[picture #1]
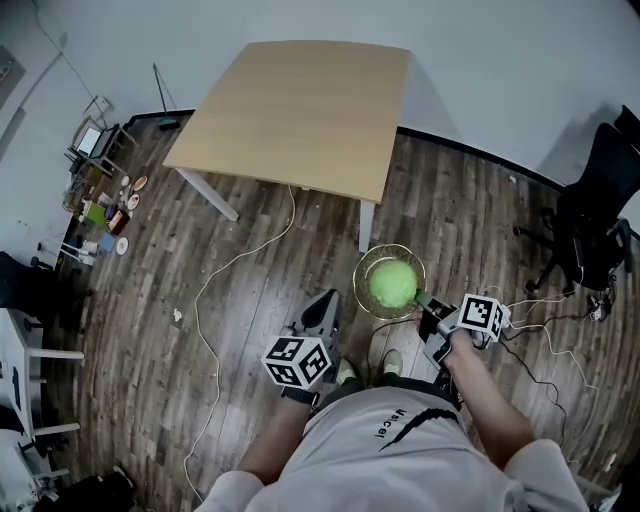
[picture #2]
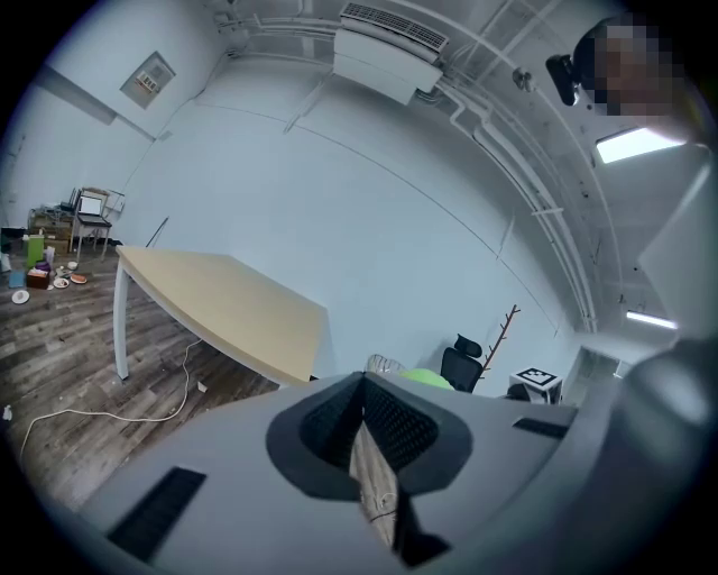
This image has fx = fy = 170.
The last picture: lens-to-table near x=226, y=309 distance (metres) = 0.55
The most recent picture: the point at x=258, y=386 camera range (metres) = 1.08
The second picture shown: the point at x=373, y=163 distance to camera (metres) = 1.29
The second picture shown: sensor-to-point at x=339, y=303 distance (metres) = 1.43
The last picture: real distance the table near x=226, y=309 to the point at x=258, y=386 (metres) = 0.91
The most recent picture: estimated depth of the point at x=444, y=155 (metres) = 1.34
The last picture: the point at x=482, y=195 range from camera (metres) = 1.45
